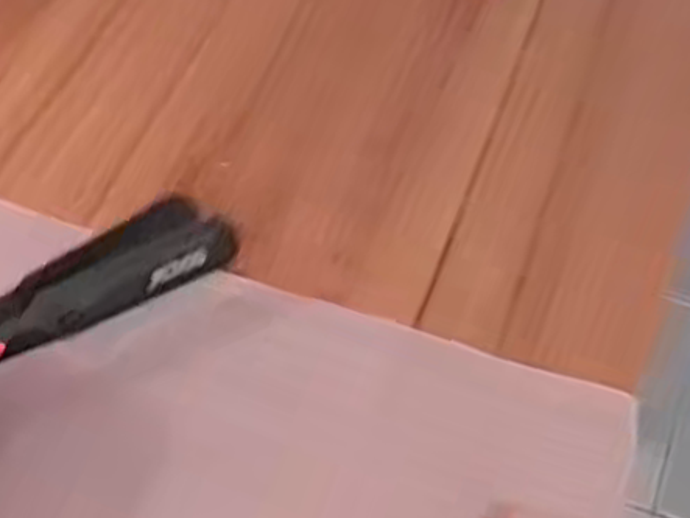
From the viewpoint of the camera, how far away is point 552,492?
467mm

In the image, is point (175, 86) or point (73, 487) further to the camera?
point (175, 86)

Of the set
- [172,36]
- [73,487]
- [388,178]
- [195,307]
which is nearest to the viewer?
[73,487]

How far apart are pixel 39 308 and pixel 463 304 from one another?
19.8 centimetres

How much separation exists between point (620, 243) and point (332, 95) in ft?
0.54

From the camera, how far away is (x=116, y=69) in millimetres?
603

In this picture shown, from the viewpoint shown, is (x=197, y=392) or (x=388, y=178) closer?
(x=197, y=392)

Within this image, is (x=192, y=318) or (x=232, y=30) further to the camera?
(x=232, y=30)

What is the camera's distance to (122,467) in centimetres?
45.9

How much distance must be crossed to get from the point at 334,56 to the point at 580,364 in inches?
8.72

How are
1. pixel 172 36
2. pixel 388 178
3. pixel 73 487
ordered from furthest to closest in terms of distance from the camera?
pixel 172 36, pixel 388 178, pixel 73 487

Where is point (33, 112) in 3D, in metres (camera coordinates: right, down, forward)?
(-0.166, -0.078, 0.585)

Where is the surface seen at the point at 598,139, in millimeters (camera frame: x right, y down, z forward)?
(128, -61, 584)

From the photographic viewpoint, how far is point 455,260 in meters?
0.54

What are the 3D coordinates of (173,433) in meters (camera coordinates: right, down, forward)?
(-0.072, 0.073, 0.466)

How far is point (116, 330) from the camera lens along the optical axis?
494mm

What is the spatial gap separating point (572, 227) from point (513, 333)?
70 millimetres

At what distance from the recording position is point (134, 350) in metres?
0.49

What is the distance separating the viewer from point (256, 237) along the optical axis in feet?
1.77

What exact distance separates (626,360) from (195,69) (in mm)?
271

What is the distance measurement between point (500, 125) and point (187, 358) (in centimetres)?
21.2

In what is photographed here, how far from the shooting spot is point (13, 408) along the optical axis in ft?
1.55

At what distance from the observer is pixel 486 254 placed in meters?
0.54
